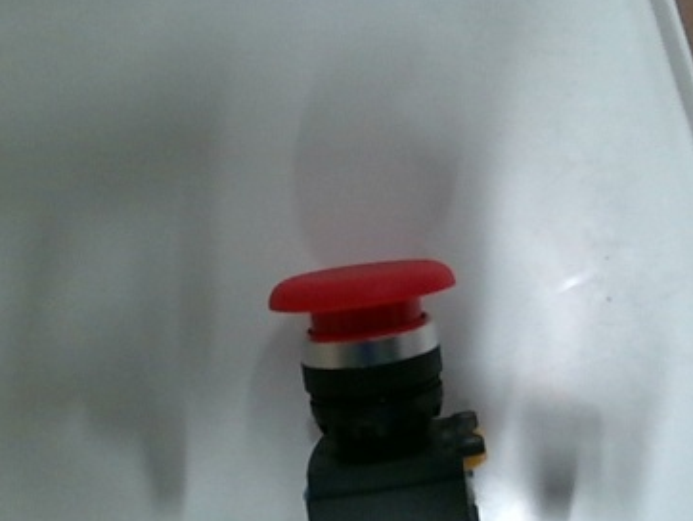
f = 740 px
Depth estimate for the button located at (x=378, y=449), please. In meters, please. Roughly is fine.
0.15 meters

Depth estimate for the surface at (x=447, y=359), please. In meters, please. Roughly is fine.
0.18 meters

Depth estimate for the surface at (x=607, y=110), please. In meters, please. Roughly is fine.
0.17 meters

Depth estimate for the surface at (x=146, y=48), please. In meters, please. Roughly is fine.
0.19 meters

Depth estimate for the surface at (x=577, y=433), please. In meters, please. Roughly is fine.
0.17 meters

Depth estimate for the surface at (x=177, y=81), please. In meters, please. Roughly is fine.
0.18 meters

